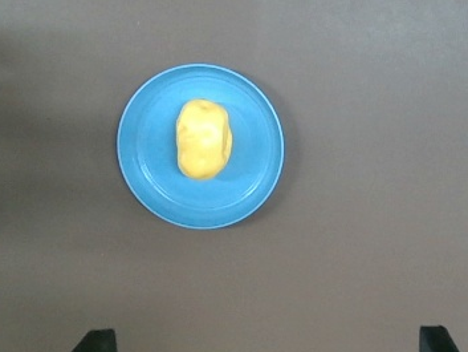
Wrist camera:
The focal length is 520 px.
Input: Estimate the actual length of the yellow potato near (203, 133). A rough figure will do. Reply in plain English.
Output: Around 9 cm, longest side.
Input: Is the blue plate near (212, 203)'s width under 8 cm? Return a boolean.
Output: False
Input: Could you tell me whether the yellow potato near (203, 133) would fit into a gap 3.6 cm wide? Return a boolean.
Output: False
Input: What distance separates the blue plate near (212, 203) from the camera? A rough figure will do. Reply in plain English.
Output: It's roughly 63 cm from the lens.
